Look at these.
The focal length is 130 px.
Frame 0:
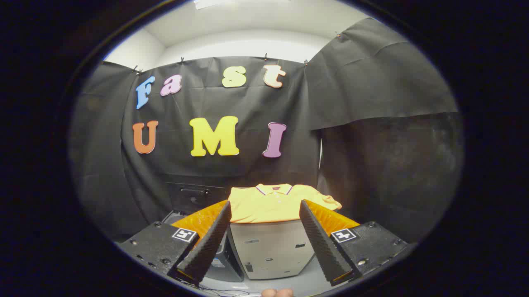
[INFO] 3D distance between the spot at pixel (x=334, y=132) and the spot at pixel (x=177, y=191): 42 in
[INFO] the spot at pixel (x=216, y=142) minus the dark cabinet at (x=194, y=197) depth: 12 in
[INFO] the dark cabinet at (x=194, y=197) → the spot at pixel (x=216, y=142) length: 19 in
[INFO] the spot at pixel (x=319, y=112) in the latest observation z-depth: 36 in
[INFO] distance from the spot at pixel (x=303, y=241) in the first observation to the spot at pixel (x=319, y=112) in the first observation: 37 in
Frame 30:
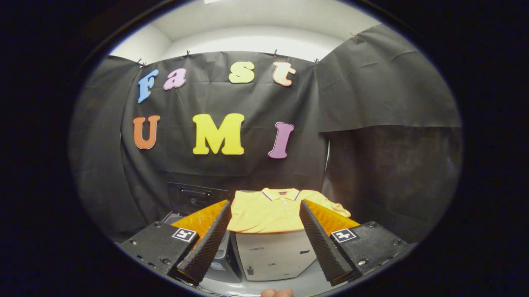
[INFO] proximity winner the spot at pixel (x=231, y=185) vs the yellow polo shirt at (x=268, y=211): The yellow polo shirt at (x=268, y=211)
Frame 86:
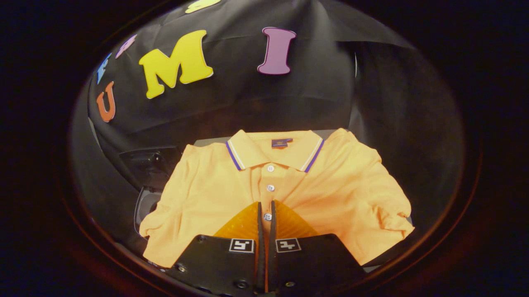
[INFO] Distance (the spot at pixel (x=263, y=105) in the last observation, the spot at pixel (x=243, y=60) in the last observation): 10 in
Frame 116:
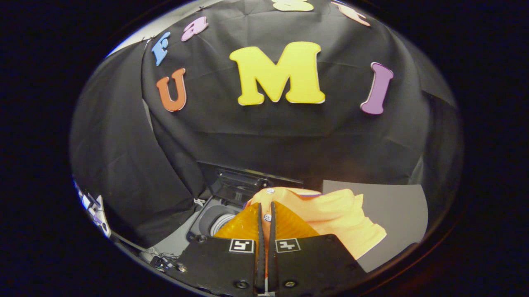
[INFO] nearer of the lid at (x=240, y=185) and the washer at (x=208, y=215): The lid
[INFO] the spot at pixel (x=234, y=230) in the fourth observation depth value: 3 in
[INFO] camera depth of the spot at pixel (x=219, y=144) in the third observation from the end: 34 in
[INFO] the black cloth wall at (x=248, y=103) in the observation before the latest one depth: 21 in
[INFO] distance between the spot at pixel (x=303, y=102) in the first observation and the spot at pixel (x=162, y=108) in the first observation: 47 in
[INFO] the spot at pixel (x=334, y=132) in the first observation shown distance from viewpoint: 32 in
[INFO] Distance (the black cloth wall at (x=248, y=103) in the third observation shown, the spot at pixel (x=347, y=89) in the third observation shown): 18 in
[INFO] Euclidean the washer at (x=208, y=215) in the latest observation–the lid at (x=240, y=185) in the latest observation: 11 in
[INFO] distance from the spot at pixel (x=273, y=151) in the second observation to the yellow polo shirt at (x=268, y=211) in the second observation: 22 in
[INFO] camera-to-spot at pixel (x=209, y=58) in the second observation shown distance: 30 in
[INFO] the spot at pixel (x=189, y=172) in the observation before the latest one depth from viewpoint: 8 in
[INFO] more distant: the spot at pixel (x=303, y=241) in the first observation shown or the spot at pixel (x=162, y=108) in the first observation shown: The spot at pixel (x=162, y=108) in the first observation shown
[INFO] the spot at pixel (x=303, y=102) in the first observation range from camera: 40 in
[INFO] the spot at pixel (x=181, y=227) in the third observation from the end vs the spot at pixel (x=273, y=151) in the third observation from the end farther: The spot at pixel (x=273, y=151) in the third observation from the end
